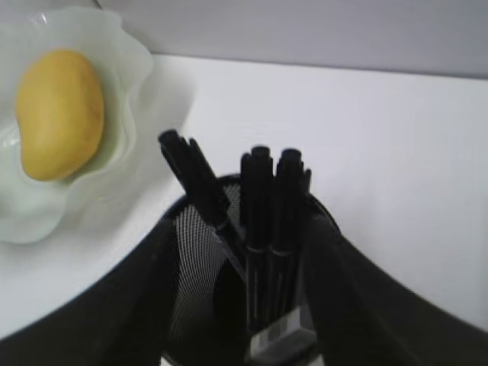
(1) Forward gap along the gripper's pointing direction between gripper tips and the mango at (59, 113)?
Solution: 175 millimeters
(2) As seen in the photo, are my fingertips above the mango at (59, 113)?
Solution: no
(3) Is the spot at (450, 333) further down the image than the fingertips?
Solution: yes
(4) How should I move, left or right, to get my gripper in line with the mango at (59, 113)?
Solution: left
